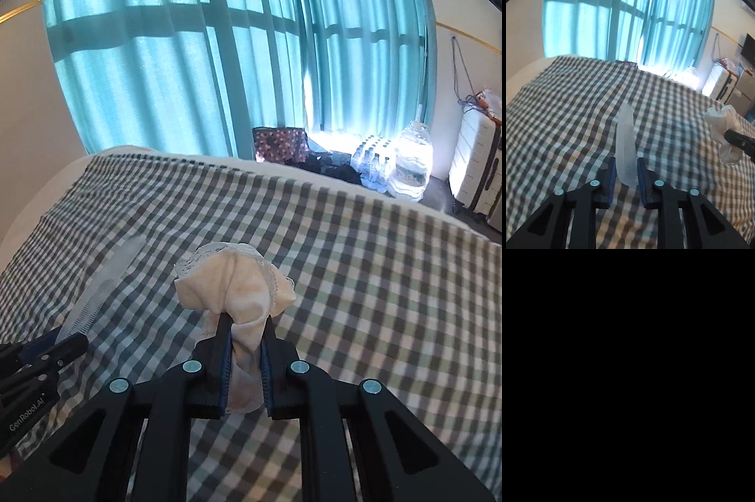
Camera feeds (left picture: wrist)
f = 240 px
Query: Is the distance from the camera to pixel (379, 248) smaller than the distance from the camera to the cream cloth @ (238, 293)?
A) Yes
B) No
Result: B) No
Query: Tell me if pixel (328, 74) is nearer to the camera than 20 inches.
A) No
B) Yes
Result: A) No
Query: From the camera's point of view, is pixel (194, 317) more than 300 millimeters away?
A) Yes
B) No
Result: B) No
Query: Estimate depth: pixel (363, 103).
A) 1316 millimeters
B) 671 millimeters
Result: A) 1316 millimeters
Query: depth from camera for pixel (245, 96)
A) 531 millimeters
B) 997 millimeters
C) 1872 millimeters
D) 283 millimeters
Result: B) 997 millimeters
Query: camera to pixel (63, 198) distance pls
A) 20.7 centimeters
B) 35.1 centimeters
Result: B) 35.1 centimeters
